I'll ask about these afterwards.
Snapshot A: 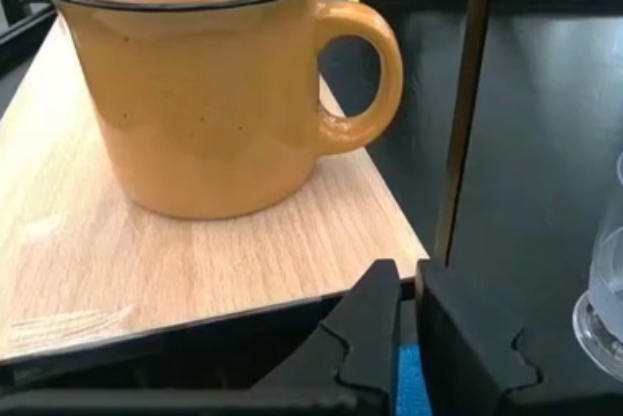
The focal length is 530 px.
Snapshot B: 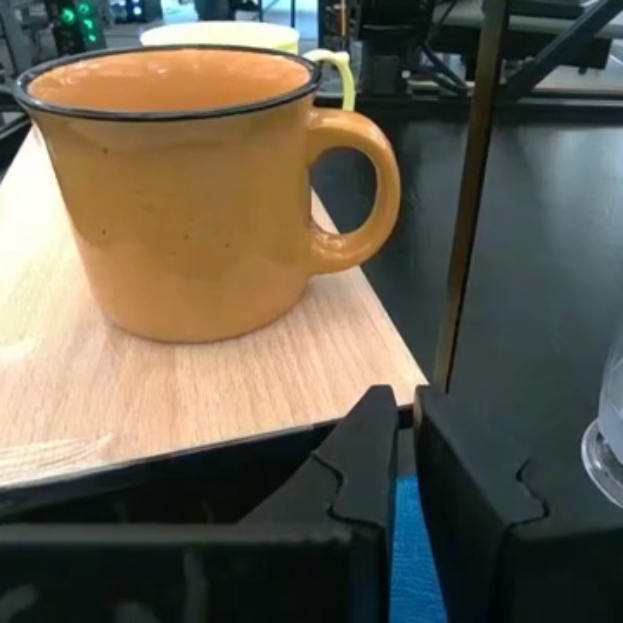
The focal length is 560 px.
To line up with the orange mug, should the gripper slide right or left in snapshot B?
Left
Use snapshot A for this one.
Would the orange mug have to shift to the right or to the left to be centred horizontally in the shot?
Right
